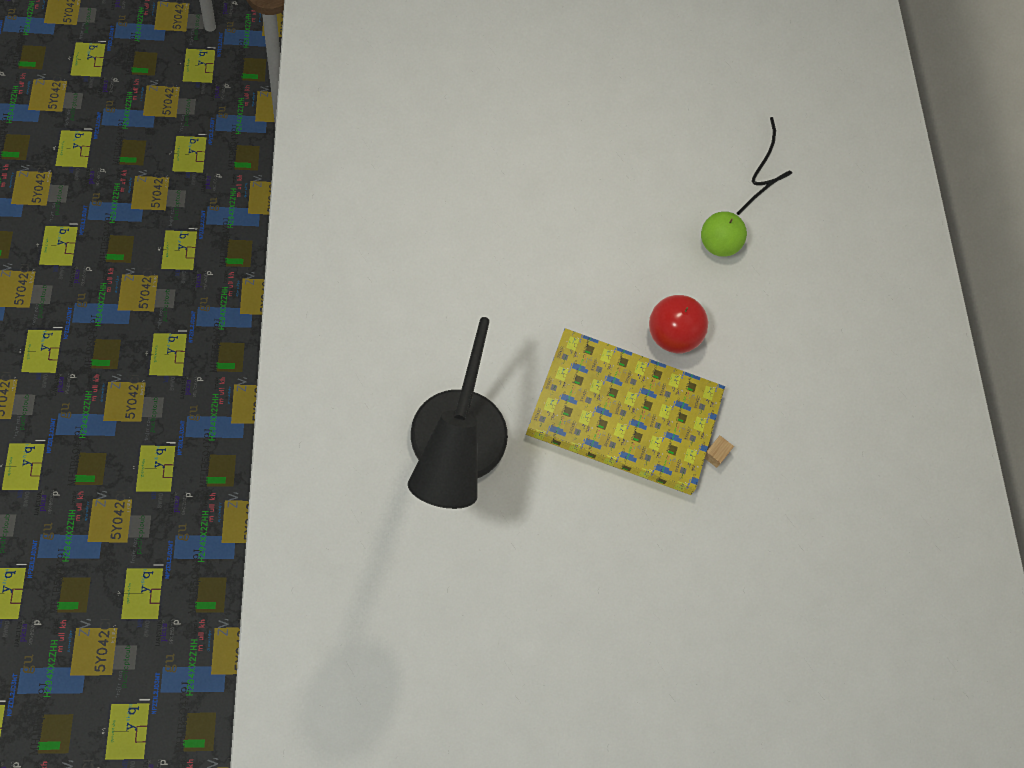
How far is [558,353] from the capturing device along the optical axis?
62.20 inches

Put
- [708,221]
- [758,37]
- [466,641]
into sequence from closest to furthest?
[466,641] → [708,221] → [758,37]

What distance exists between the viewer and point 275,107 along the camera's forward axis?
2.53 m

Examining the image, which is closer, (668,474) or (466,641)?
(466,641)

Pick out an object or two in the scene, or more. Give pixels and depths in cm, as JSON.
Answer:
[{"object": "book", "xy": [627, 411], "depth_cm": 155.5}]

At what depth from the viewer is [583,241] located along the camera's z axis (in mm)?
1690

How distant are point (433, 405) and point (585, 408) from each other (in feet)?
0.68

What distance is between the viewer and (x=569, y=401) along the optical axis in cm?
155.1

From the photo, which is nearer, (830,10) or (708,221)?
(708,221)

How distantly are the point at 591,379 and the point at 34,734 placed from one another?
4.188 ft

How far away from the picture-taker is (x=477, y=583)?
57.31 inches

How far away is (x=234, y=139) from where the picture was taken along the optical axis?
8.680ft

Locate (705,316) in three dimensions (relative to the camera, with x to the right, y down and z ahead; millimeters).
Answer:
(272, -95, 1586)

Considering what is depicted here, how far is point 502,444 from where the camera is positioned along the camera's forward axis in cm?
152.0

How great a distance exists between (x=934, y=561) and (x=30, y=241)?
1.96 meters

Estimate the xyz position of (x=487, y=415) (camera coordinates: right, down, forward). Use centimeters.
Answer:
(-3.3, 4.3, 153.5)

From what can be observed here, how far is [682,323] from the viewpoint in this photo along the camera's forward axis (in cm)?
156.6

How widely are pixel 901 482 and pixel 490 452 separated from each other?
583 millimetres
